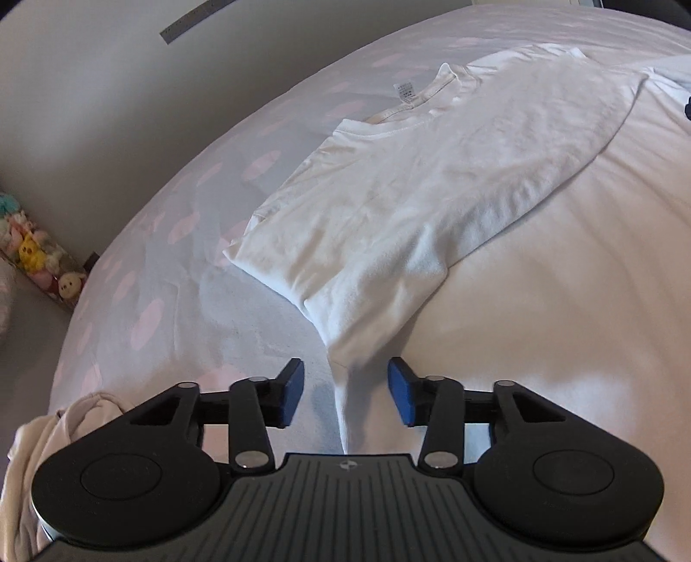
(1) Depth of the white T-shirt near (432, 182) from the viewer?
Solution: ~0.222m
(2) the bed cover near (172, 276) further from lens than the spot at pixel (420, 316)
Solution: yes
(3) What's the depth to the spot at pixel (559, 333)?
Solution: ~0.124m
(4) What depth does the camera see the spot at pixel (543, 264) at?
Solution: ~0.149m
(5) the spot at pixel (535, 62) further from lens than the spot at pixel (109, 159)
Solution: no
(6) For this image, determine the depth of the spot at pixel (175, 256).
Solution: ~0.381m
